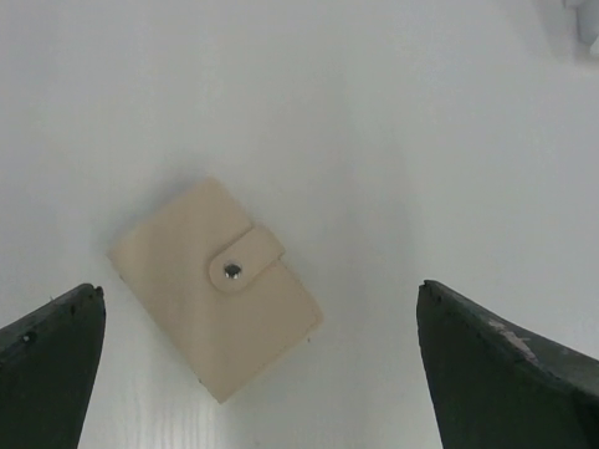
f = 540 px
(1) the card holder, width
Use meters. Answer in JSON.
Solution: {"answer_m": 0.078}
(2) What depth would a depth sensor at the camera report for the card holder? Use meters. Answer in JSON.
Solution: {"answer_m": 0.287}
